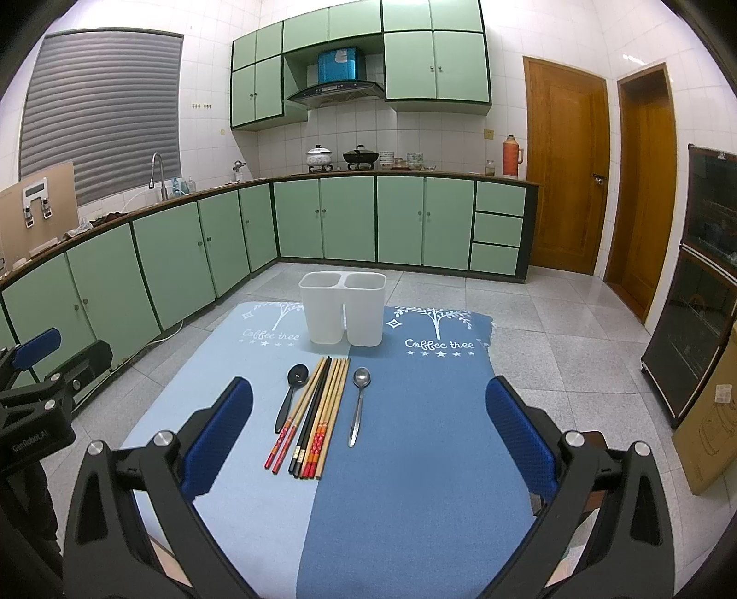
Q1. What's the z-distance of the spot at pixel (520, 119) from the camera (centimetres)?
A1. 182.3

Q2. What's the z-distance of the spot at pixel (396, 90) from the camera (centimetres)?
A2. 167.3

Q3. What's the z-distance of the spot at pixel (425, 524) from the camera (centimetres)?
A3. 23.0

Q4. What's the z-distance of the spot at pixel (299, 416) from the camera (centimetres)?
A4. 37.4

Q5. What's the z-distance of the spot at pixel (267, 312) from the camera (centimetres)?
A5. 64.7

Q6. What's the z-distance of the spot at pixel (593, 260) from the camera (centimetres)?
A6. 214.2

